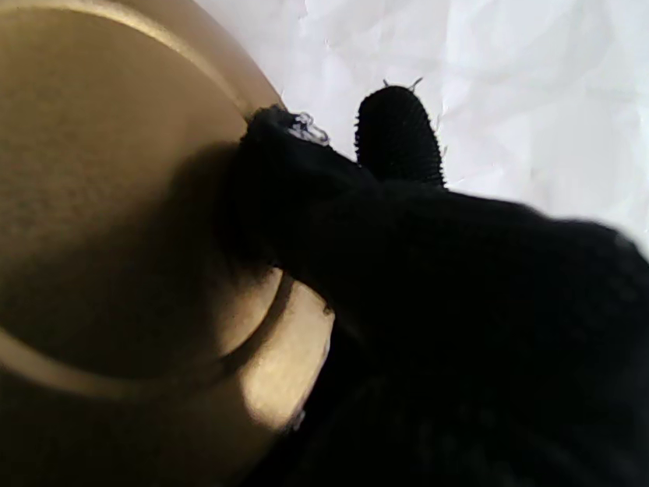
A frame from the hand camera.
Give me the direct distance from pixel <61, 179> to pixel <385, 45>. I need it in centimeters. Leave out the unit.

23.2

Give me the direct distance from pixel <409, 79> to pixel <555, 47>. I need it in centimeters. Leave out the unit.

9.1

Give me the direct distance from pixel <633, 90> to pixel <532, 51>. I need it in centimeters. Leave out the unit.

6.7

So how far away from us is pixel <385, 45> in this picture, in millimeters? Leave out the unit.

256

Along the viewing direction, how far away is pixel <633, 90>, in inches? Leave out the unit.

10.2

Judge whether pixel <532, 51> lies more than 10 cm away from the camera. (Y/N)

Y

